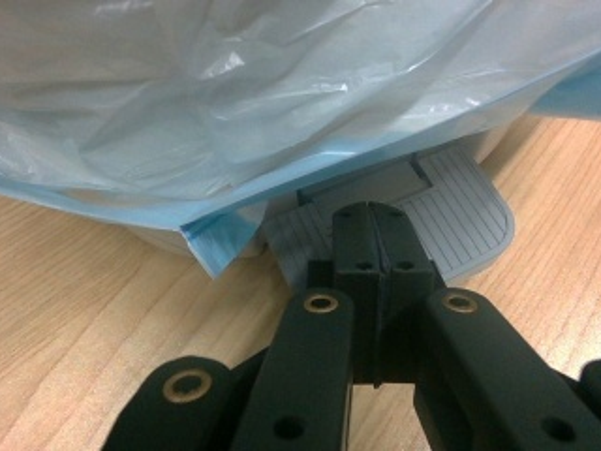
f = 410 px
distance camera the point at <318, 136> Looks like 2.7 inches.
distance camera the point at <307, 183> Looks like 2.9 inches.
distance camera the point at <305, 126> Looks like 2.7 inches.
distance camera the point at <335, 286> Looks like 3.1 inches.
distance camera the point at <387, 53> Looks like 2.5 inches.
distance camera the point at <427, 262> Looks like 3.0 inches.
